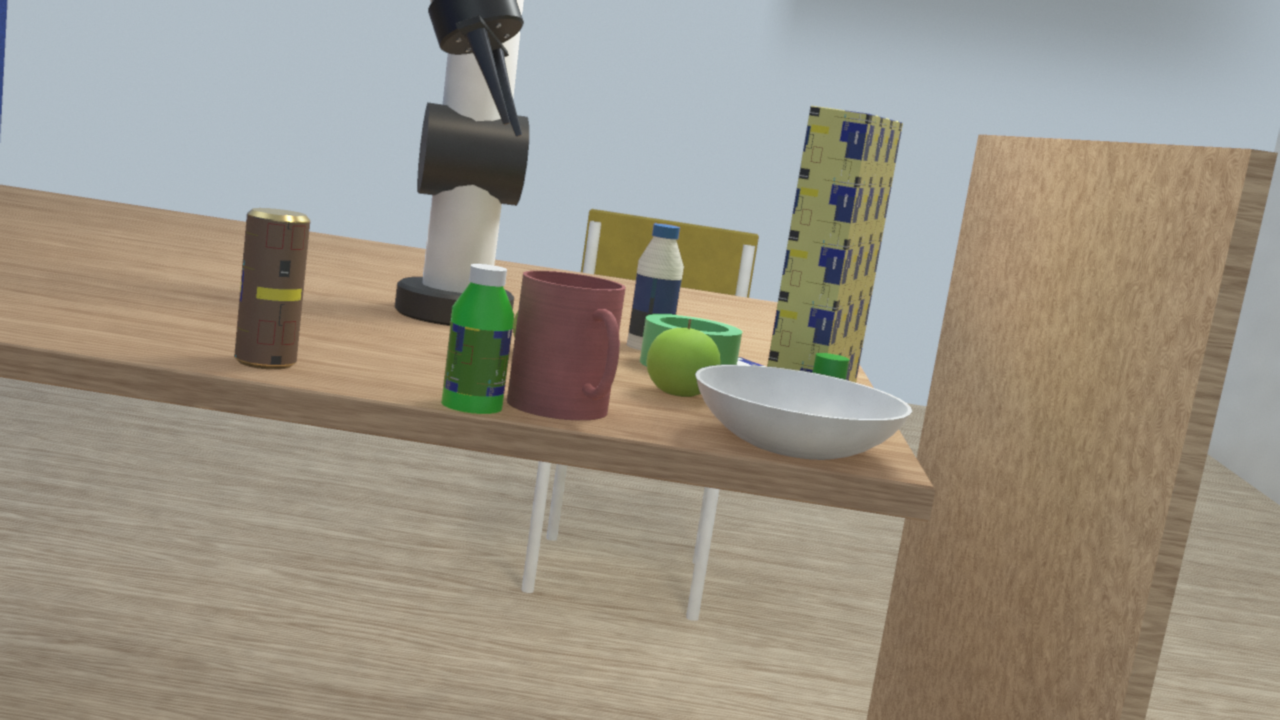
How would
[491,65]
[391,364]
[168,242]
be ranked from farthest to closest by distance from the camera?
[168,242] → [391,364] → [491,65]

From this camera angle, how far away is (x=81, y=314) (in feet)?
4.051

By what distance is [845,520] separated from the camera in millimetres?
3898

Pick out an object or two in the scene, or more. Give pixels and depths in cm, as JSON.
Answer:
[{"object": "bottle", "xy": [479, 344], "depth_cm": 107.0}, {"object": "bowl", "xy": [804, 398], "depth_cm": 120.4}]

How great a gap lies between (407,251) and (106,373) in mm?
951

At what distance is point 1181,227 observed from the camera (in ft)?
3.643

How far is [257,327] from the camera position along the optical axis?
111.5 centimetres

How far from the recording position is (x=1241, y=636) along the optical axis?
338.8cm

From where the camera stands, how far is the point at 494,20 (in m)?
1.145

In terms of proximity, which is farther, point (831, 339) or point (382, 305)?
point (382, 305)

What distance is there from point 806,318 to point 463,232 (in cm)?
41.6

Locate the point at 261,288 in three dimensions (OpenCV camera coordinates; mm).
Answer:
(-321, -61, 1109)

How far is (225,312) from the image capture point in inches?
52.90

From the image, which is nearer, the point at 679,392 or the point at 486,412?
the point at 486,412

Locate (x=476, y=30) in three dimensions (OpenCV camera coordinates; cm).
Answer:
(-14.2, -28.6, 113.5)

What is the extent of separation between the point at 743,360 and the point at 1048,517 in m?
0.375

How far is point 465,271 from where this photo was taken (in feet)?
4.809

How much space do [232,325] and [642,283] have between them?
1.463ft
